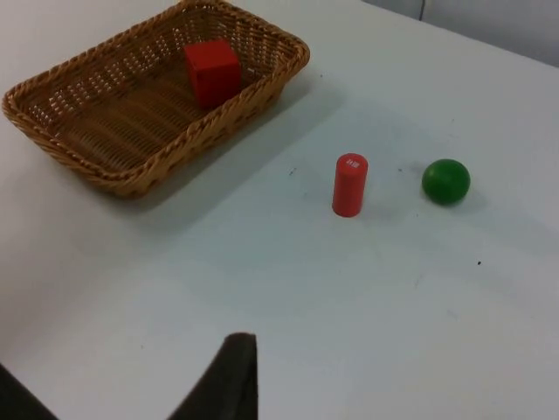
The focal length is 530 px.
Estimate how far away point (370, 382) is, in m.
0.405
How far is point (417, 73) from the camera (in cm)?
67.5
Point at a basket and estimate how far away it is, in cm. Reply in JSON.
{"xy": [113, 113], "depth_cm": 60.4}
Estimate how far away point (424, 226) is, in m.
0.508
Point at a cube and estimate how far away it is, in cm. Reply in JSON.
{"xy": [212, 61], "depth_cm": 57.3}
